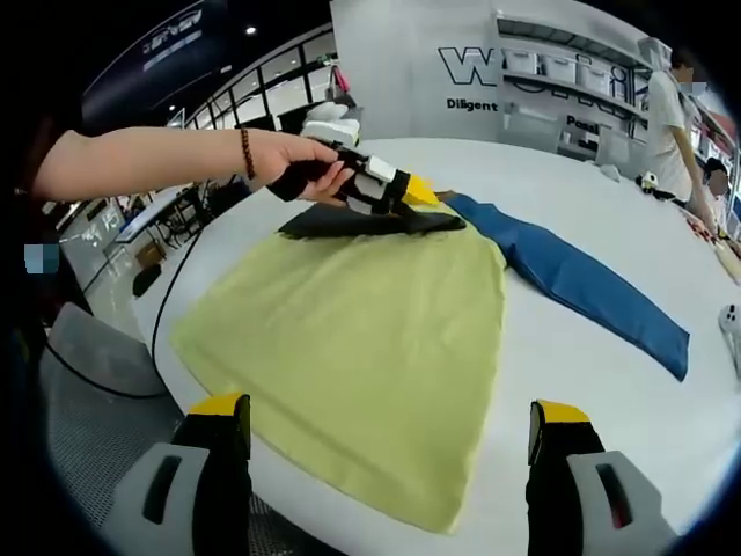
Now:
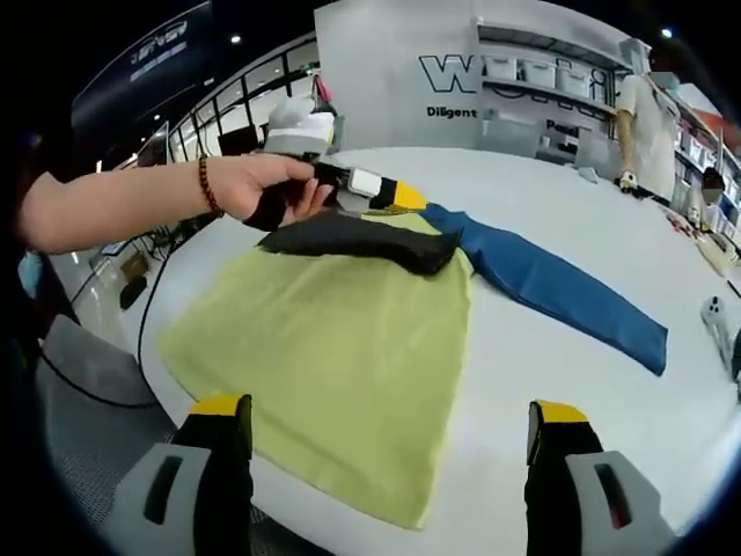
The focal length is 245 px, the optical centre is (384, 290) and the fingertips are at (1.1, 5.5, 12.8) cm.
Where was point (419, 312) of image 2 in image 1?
[451, 304]
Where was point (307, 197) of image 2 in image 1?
[330, 174]
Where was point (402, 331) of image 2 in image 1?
[432, 324]
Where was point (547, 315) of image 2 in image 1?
[579, 314]
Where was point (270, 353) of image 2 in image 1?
[291, 344]
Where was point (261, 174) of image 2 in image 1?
[291, 149]
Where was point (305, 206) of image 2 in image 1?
[326, 182]
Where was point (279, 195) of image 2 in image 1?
[302, 173]
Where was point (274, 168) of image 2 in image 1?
[304, 148]
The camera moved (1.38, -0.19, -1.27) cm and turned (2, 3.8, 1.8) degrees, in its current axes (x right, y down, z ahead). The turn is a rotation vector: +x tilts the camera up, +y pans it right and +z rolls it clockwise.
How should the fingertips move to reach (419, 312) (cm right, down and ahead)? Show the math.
In image 1: (451, 304)
Lens distortion: too large to triangulate
Depth by eye ~ 23.3 cm
Right of the camera = (x - centre x) * depth / focal length = (419 - 384) * 23.3 / 245 = 3.3 cm
Down from the camera = (y - centre y) * depth / focal length = (312 - 290) * 23.3 / 245 = 2.1 cm
From the fingertips = (right, down, depth) - fingertips = (3.3, 2.1, 23.3) - (1.1, 5.5, 12.8) = (2.2, -3.4, 10.5) cm
Between the fingers? no
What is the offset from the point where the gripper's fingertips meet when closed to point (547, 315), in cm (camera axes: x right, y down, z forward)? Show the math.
In image 1: (579, 314)
Lens distortion: too large to triangulate
Depth by eye ~ 21.0 cm
Right of the camera ~ 16.6 cm
Down from the camera ~ 2.6 cm
From the fingertips = (right, down, depth) - fingertips = (16.6, 2.6, 21.0) - (1.1, 5.5, 12.8) = (15.5, -2.9, 8.2) cm
Between the fingers? no
